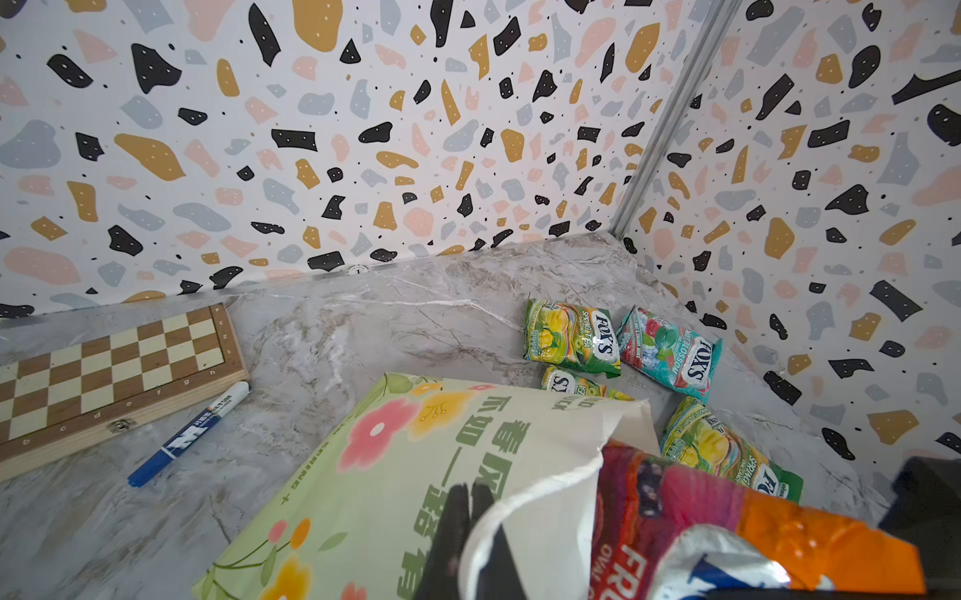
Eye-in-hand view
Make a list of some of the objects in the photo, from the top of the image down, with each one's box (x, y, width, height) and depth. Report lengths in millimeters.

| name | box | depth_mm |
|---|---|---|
| green candy packet | [525, 300, 96, 78] | 509 |
| teal candy packet | [618, 306, 104, 96] | 513 |
| green candy packet | [541, 366, 94, 36] | 466 |
| blue white marker | [128, 381, 122, 107] | 352 |
| green candy packet | [661, 396, 142, 106] | 435 |

